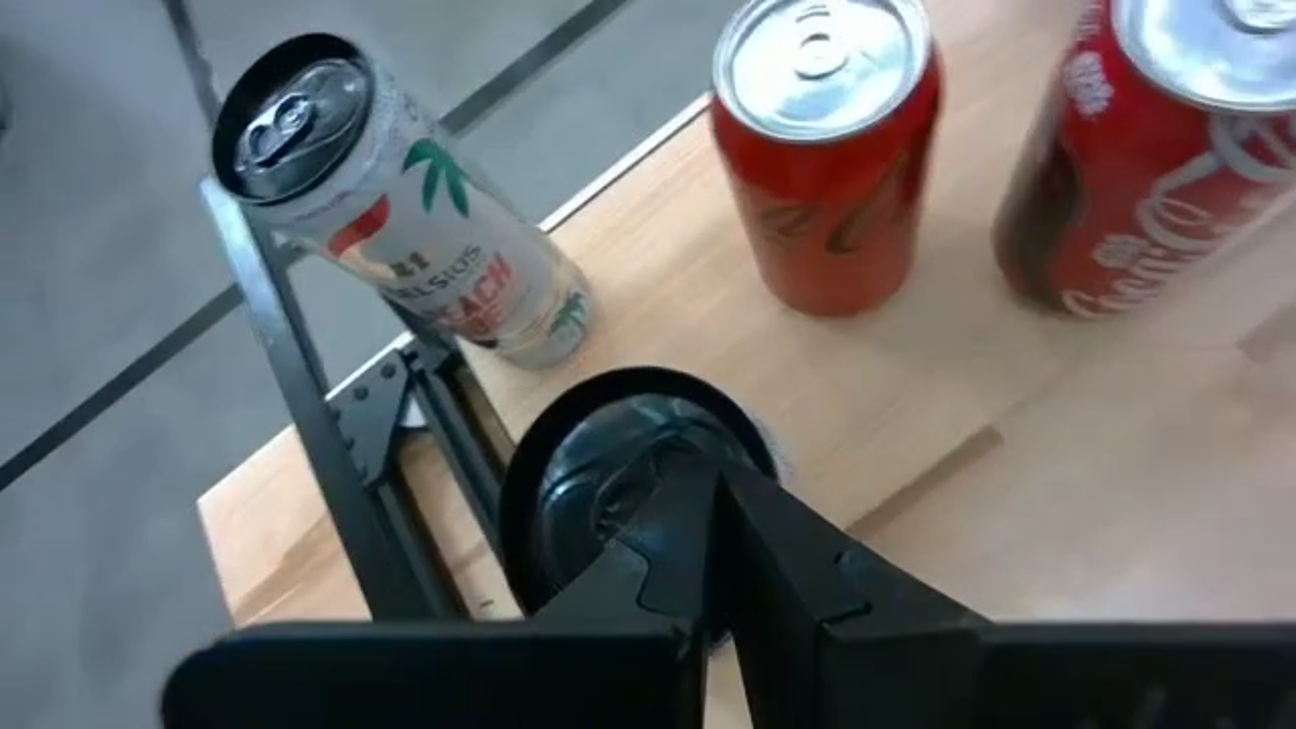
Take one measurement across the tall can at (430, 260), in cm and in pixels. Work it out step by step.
Actual size ~ 15.2 cm
Edge pixels: (249, 71), (533, 367)
Apparent size = sqrt((533 - 249)**2 + (367 - 71)**2) = 410 px
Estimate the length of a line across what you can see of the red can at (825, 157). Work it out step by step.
Actual size ~ 5.5 cm
Edge pixels: (723, 157), (926, 157)
Apparent size = 926 - 723 = 203 px
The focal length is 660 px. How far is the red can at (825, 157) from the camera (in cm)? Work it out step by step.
Distance = focal length * actual size / apparent size = 660 * 5.5 / 203 = 17.9 cm
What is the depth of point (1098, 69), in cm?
15.5
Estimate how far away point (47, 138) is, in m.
2.104
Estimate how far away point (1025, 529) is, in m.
0.273
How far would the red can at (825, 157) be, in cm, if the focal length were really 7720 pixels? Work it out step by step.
Distance = focal length * actual size / apparent size = 7720 * 5.5 / 203 = 209.2 cm
